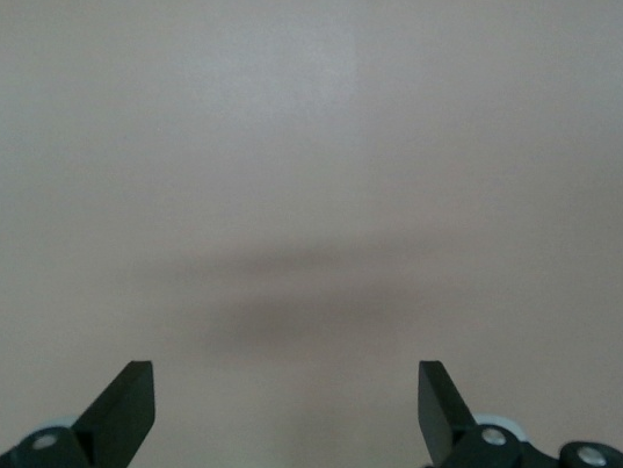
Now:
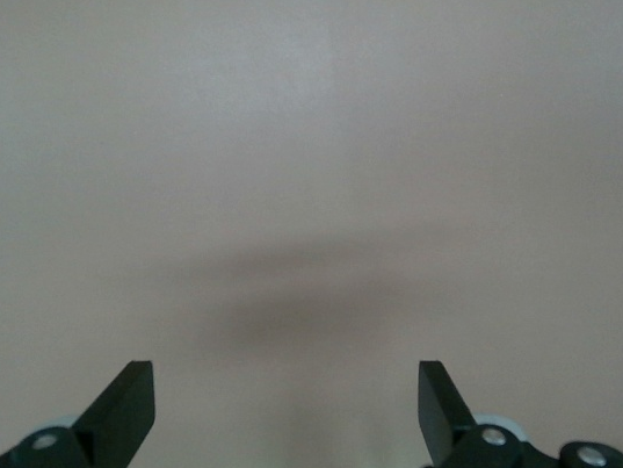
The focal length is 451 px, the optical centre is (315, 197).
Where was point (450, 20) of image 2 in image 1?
[473, 33]
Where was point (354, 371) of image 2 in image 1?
[362, 371]
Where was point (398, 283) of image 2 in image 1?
[409, 288]
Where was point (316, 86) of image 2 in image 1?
[339, 91]
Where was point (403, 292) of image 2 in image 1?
[413, 296]
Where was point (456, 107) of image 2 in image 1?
[474, 118]
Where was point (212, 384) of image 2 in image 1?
[222, 379]
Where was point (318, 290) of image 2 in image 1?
[331, 291]
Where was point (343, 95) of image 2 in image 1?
[365, 101]
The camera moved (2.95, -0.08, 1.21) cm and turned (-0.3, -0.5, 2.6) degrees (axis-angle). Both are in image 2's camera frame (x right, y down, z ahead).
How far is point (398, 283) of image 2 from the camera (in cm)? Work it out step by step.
In image 1: (409, 288)
Lens distortion: small
Without the rotation = (409, 288) rotated by (0.3, 0.5, -2.6) degrees = (417, 281)
Shift in x = 417 - 398 = 19 px
Pixels from centre = 417 - 315 = 102 px
Depth = (focal length · move right - pixels from centre · move ahead) / shift = (451 · 2.95 - 102 · 1.21) / 19 = (1330.45 - 123.42) / 19 = 1207.03 / 19 = 63.5 cm
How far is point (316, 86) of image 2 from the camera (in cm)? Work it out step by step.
In image 1: (339, 91)
Lens distortion: small
Without the rotation = (339, 91) rotated by (0.3, 0.5, -2.6) degrees = (338, 87)
Shift in x = 338 - 316 = 22 px
Pixels from centre = 338 - 315 = 23 px
Depth = (focal length · move right - pixels from centre · move ahead) / shift = (451 · 2.95 - 23 · 1.21) / 22 = (1330.45 - 27.83) / 22 = 1302.62 / 22 = 59.2 cm
